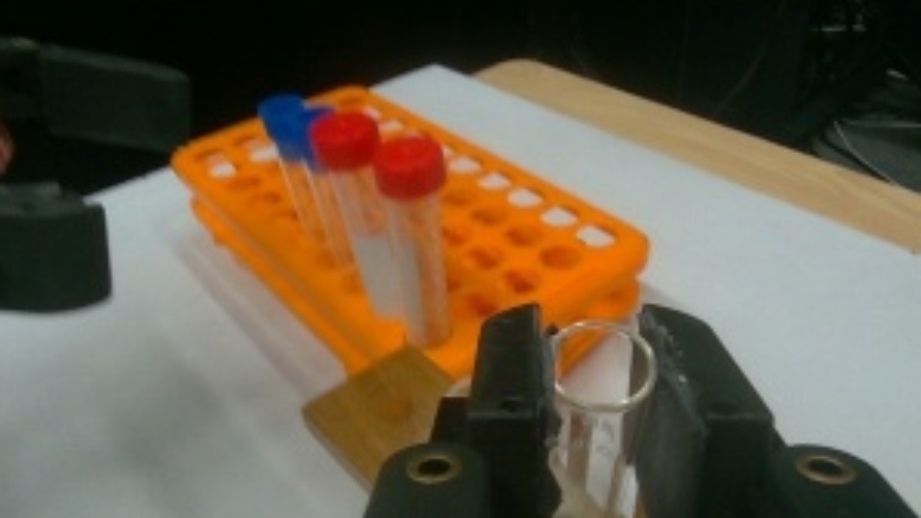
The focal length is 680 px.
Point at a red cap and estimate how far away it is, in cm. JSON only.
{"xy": [407, 159], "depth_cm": 19.2}
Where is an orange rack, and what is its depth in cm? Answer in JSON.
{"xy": [550, 252], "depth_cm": 28.3}
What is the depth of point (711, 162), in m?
0.459
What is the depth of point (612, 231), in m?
0.289
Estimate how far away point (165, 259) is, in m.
0.371
